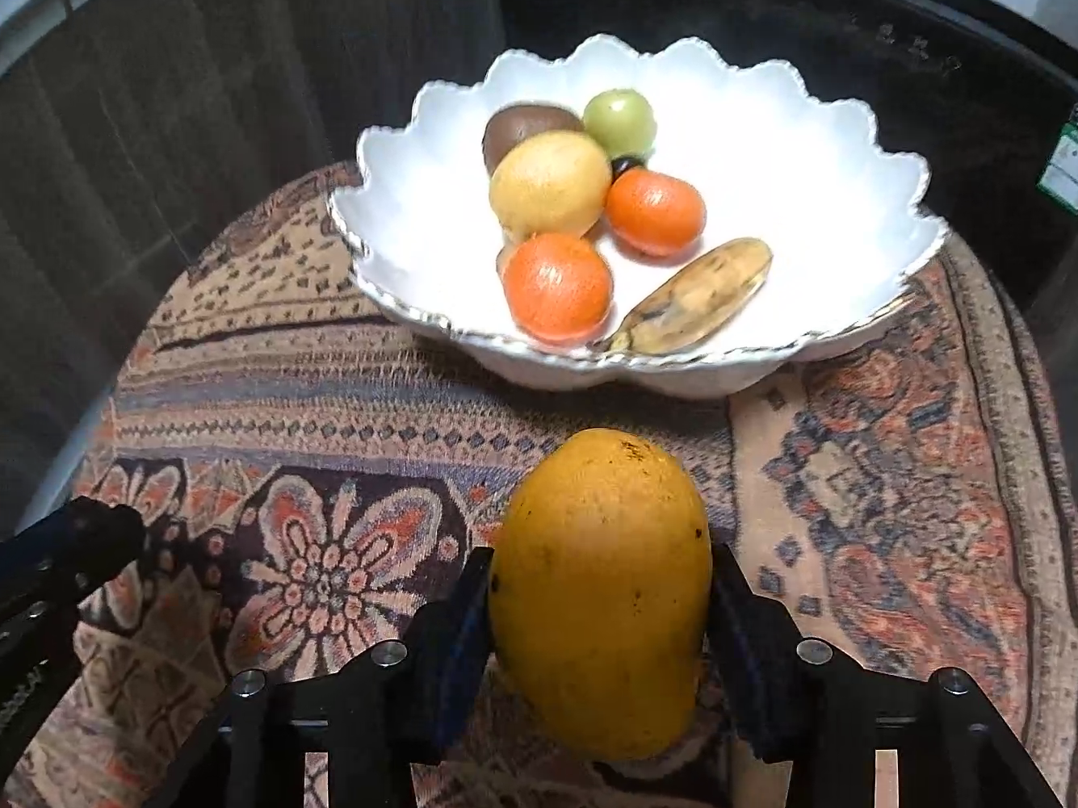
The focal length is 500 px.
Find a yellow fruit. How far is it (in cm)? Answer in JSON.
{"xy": [550, 186], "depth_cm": 20.2}
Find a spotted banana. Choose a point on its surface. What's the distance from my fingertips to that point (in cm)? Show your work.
Where the fingertips would meet: pixel (601, 563), depth ≈ 12.9 cm
Spotted banana: pixel (694, 295), depth ≈ 18.4 cm
Ahead = object depth - fingertip depth = 18.4 - 12.9 = 5.5 cm
Right of the fingertips ≈ 3.6 cm
Down from the fingertips ≈ -8.6 cm
Total distance = sqrt(ahead^2 + right^2 + down^2) = sqrt(5.5^2 + 3.6^2 + (-8.6)^2) = 10.8 cm
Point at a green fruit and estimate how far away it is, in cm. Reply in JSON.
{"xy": [621, 119], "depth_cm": 25.6}
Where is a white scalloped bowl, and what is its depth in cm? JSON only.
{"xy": [835, 137], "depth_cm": 23.0}
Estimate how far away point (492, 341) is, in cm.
13.0
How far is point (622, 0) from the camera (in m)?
0.33
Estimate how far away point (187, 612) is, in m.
0.15
